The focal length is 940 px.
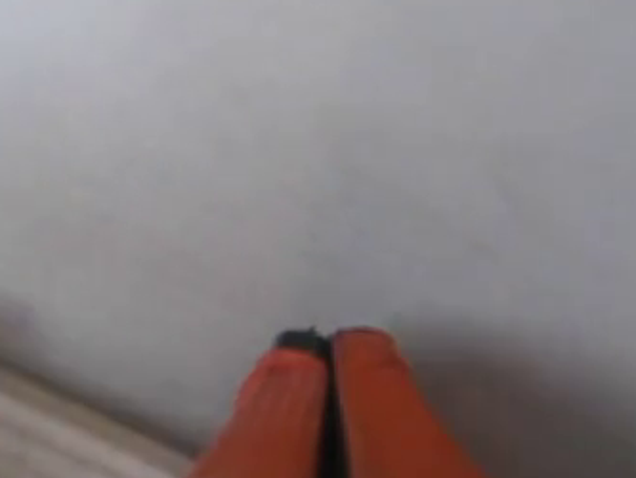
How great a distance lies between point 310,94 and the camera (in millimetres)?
134

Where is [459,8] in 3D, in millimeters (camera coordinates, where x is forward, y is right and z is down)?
(127, 19, -32)

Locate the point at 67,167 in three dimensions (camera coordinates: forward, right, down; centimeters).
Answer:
(14.8, -3.9, -1.1)

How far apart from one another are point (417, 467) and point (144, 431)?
6.8cm

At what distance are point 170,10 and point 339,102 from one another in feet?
0.102

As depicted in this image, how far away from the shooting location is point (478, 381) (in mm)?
127

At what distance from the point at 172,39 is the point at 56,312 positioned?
0.152 feet

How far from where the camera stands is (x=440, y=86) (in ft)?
0.419

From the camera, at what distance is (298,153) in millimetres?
135

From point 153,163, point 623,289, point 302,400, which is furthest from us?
point 153,163

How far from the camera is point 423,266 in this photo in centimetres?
12.9

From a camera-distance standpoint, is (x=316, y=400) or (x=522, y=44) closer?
(x=316, y=400)

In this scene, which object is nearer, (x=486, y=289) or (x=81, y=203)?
(x=486, y=289)

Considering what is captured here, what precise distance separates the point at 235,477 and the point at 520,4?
0.074m

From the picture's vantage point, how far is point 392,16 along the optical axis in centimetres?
13.0

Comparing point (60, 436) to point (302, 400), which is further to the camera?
point (60, 436)

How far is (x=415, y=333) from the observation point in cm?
13.0

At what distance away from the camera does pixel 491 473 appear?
12.7cm

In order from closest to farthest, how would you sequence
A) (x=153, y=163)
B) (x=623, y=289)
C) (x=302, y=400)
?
(x=302, y=400) < (x=623, y=289) < (x=153, y=163)

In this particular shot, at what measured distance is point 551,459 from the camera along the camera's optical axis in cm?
12.5

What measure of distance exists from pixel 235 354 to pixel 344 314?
1.8 cm

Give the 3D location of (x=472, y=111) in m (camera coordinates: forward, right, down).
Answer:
(0.126, 0.021, -0.017)
